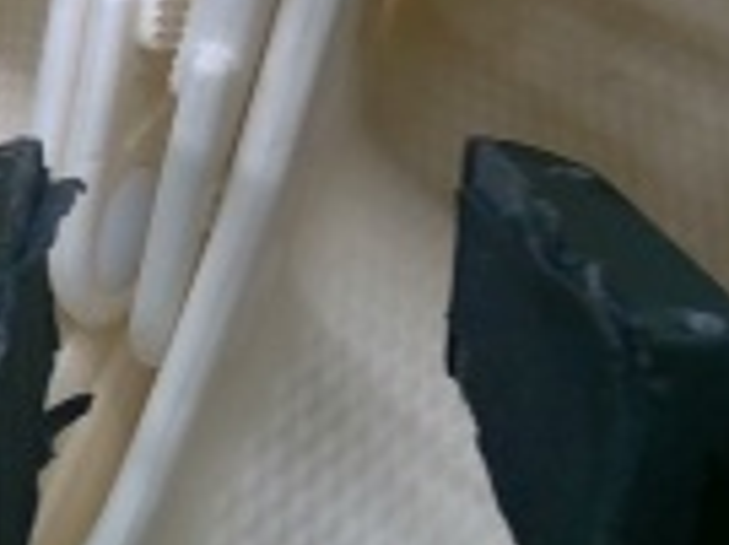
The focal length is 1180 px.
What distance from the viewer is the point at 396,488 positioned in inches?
6.72

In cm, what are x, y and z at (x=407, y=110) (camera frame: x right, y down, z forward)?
(0.7, -2.7, 19.7)

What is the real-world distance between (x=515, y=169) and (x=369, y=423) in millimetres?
81

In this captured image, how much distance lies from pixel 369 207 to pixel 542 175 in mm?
92

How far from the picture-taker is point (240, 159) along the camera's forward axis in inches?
4.82

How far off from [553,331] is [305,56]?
0.05 metres

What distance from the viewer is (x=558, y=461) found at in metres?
0.09

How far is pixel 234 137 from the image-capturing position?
0.12 m

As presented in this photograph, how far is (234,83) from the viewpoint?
0.12 metres

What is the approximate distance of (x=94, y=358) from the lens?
137 millimetres

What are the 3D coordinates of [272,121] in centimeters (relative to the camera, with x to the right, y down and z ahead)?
(-1.0, -1.6, 12.0)

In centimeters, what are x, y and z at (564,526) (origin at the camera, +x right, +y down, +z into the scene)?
(1.3, 1.7, 8.5)

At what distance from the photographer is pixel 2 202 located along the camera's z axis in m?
0.09

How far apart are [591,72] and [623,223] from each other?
0.11 m

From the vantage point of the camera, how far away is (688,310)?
0.254 ft

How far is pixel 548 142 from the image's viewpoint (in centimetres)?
19.6
